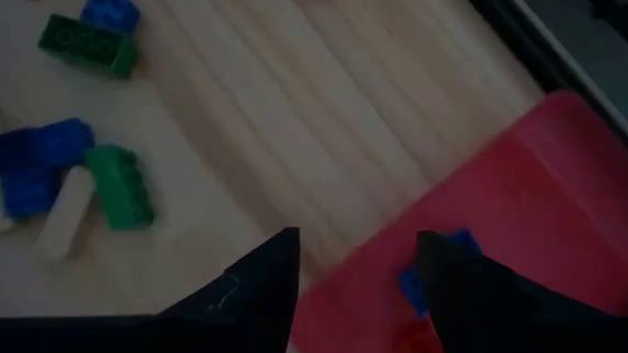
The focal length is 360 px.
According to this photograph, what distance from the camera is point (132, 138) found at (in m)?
0.303

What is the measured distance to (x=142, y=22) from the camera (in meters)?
0.318

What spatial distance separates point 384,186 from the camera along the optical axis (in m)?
0.296

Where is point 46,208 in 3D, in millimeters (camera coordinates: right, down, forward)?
(-204, 24, 278)

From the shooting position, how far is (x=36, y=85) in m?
0.311

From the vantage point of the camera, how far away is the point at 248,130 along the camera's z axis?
30.3 centimetres

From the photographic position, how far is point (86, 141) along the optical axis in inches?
11.42

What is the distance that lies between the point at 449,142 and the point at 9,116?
371 mm

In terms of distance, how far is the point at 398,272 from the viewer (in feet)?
0.935

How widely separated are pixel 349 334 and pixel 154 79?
0.878ft

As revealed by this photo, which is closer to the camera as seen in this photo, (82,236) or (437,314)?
(437,314)

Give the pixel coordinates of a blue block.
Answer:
(415, 291)

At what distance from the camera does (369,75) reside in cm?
31.0

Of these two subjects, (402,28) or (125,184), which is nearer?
(125,184)

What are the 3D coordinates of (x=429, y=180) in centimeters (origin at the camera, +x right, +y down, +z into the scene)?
(9.7, 0.4, 29.6)

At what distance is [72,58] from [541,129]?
0.391 m

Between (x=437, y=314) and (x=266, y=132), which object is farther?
(x=266, y=132)

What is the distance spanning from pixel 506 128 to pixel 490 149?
24 mm
